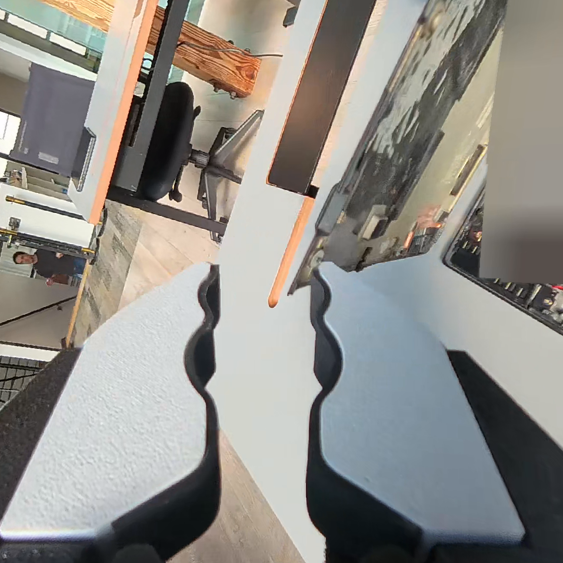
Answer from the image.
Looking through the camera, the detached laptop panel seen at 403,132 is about 17.2 cm away.
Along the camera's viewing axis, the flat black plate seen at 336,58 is 48.7 cm out.
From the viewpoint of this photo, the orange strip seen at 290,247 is 48.2 cm away.
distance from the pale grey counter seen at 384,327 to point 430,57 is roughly 10.2 cm
